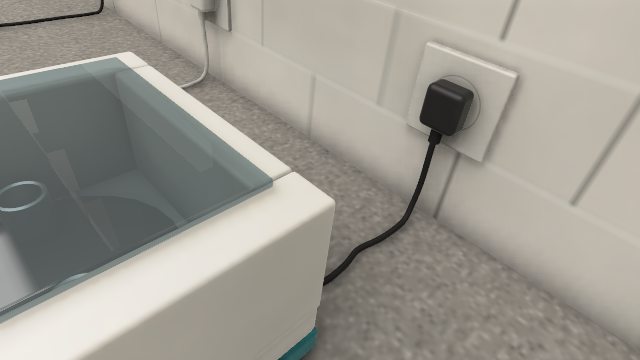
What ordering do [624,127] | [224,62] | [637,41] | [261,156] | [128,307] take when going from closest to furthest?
[128,307], [261,156], [637,41], [624,127], [224,62]

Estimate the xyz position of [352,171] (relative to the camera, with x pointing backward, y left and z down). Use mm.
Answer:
(-476, -39, -10)

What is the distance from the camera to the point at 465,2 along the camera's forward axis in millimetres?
314

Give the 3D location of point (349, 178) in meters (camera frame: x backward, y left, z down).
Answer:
(-0.464, -0.035, -0.002)

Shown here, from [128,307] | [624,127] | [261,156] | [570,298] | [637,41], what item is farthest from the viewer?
[570,298]

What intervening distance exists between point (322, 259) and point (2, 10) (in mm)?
927

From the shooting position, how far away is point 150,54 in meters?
0.687

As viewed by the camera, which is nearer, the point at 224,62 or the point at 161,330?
the point at 161,330

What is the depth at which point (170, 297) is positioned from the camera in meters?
0.151

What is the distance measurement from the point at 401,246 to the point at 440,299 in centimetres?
6.4

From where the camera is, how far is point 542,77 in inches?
11.60

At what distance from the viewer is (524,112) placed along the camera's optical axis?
1.030 ft

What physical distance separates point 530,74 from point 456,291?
190mm

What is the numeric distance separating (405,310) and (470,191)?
131 mm

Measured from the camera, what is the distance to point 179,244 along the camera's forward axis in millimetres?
171

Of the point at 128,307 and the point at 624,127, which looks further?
the point at 624,127

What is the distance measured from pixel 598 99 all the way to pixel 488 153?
9.3 cm

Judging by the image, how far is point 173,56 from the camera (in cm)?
68.9

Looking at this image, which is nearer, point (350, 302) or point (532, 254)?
point (350, 302)

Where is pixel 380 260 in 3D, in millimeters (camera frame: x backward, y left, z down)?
(-371, -57, 75)

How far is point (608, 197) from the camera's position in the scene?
29.4 cm

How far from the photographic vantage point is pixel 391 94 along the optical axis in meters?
0.401

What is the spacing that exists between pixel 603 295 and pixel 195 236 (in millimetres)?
332
